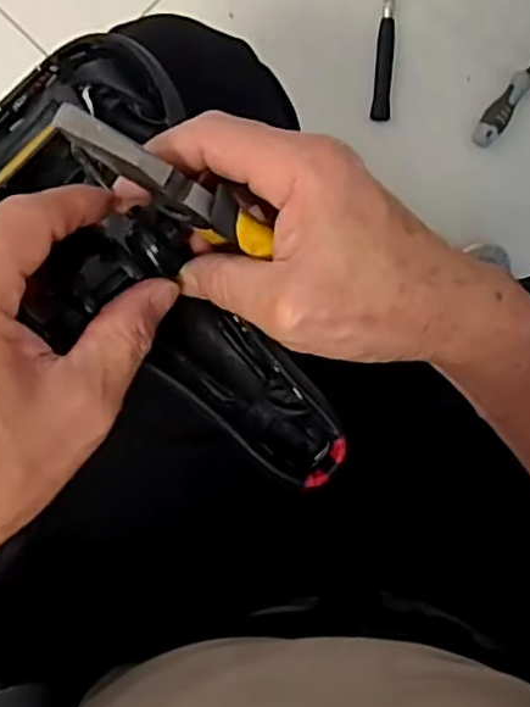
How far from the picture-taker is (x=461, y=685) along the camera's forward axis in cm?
32.8

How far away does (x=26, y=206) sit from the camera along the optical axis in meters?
0.264

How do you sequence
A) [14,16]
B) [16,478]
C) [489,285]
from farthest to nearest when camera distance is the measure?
1. [14,16]
2. [489,285]
3. [16,478]

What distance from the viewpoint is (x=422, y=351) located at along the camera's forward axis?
286mm

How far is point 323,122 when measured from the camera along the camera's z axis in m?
0.941

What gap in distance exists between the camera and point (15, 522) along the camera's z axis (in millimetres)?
261

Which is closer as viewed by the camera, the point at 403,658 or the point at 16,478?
the point at 16,478

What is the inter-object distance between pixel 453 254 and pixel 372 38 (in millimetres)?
726

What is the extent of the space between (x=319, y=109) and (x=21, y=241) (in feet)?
2.472

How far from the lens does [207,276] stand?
11.96 inches

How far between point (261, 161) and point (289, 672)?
0.211 metres

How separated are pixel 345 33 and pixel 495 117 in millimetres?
226

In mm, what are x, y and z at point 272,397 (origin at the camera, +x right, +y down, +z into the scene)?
(4, 21, 359)

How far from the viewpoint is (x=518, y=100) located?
92.8cm

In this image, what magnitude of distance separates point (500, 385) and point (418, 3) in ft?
2.679

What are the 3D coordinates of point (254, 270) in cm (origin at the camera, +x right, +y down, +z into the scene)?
(-0.4, -3.3, 28.5)

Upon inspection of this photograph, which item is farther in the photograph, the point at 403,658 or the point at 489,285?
the point at 403,658

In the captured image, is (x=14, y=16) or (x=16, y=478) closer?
(x=16, y=478)

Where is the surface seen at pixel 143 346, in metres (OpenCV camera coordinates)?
(-0.047, -0.003, 0.290)

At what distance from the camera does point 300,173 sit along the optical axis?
264 mm

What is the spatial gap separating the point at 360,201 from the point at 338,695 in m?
0.199

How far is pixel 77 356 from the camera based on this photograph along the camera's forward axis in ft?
0.906

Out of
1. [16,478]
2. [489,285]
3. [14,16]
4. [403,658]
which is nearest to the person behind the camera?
[16,478]
